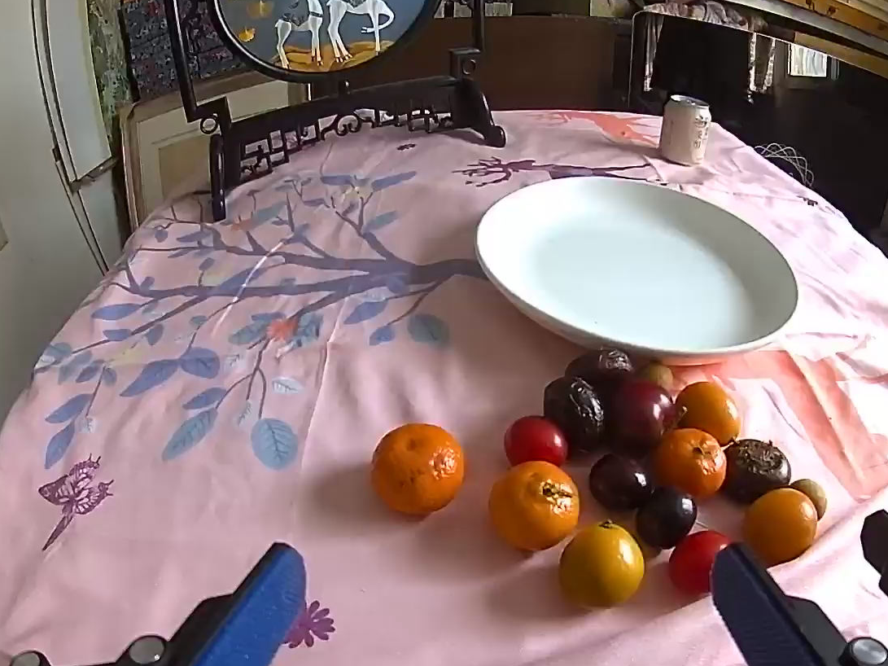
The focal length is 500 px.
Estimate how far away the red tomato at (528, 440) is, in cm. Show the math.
Physical size ~ 3.0 cm
Opposite edges: (504, 441), (565, 440)
Size in pixels = sqrt((565 - 504)**2 + (441 - 440)**2) = 61 px
Depth = focal length * physical size / size in pixels = 500 * 3.0 / 61 = 24.6 cm
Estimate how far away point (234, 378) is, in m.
0.302
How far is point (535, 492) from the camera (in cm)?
21.1
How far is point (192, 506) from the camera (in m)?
0.232
